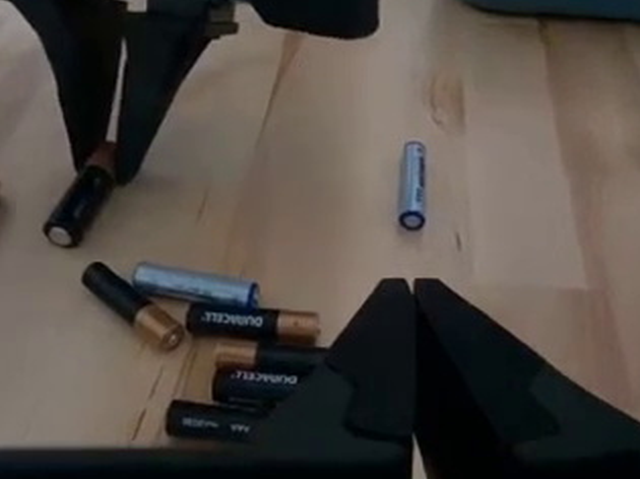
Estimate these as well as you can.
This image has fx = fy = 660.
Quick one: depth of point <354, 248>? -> About 24.7 cm
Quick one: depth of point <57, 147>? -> About 29.2 cm
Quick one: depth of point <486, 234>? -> About 25.0 cm
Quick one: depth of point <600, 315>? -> About 22.3 cm
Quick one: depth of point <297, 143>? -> About 29.0 cm
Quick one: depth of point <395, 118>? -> About 30.2 cm
